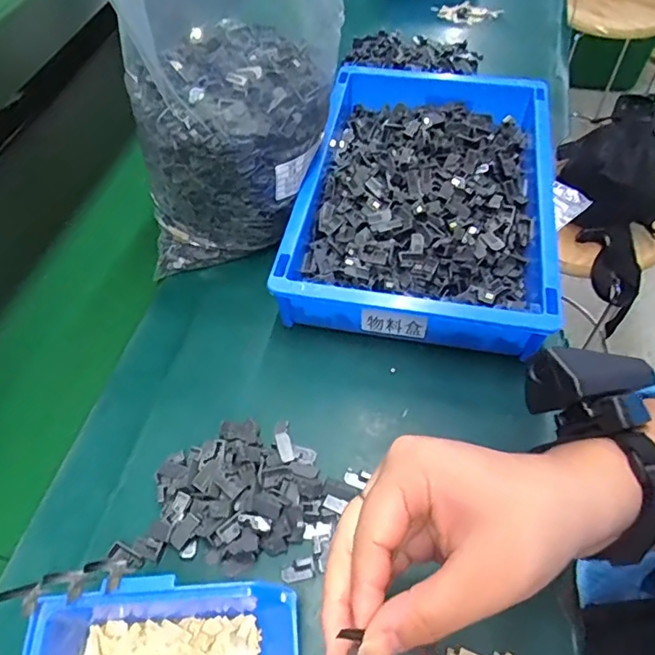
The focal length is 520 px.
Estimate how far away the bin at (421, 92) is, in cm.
48.4
